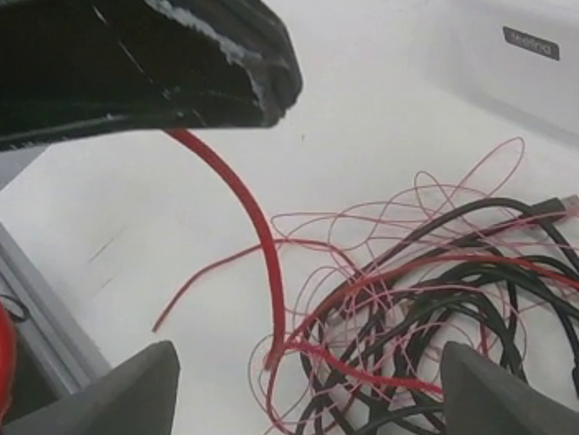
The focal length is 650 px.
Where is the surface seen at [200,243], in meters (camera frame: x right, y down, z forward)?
(-0.081, 0.024, 0.592)

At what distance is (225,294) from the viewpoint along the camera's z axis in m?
0.545

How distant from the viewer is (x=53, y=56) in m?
0.113

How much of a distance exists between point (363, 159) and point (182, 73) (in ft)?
1.583

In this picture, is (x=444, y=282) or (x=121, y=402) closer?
(x=121, y=402)

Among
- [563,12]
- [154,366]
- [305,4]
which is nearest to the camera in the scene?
[154,366]

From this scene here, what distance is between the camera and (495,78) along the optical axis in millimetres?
517

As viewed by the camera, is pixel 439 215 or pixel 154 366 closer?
pixel 154 366

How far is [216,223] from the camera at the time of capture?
23.56 inches

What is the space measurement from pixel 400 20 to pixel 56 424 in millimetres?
636

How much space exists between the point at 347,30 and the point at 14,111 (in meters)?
0.607

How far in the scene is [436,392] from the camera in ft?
1.365

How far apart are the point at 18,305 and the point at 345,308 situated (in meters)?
0.343

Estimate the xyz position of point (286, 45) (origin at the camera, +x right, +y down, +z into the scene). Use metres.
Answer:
(0.000, -0.026, 0.101)

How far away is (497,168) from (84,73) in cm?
44.9

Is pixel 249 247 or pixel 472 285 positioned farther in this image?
pixel 249 247

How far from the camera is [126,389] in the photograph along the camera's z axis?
111 millimetres

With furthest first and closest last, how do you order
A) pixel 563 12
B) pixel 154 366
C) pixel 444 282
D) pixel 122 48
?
pixel 444 282 > pixel 563 12 > pixel 154 366 > pixel 122 48

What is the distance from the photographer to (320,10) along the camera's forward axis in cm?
73.6

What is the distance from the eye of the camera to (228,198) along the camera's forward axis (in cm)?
61.2

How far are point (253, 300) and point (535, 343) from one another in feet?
0.737

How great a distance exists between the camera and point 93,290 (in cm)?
61.0

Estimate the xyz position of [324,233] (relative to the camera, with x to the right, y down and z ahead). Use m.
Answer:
(0.029, 0.014, 0.543)
